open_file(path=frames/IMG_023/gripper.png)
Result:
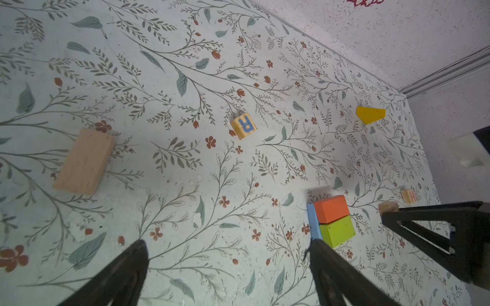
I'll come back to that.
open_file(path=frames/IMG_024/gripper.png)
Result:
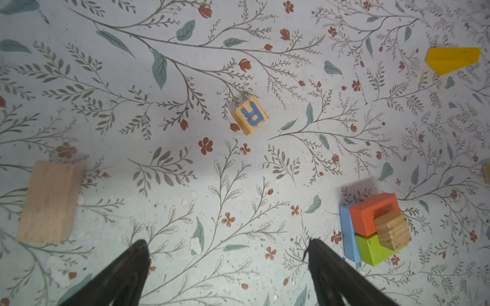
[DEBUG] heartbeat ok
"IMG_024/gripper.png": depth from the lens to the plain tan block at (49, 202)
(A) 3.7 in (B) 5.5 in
B
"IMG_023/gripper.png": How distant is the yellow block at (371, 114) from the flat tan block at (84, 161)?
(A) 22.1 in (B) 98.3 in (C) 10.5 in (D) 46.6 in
A
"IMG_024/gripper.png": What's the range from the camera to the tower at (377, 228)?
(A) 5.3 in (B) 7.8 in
B
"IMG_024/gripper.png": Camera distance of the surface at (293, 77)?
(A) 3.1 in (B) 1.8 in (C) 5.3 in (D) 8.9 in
D
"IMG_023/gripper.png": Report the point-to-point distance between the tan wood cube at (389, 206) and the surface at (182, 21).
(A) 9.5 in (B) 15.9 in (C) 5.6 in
B
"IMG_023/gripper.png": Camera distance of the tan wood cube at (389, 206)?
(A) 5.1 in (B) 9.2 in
B
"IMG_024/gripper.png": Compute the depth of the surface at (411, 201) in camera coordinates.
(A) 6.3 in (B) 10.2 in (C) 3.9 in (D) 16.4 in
B
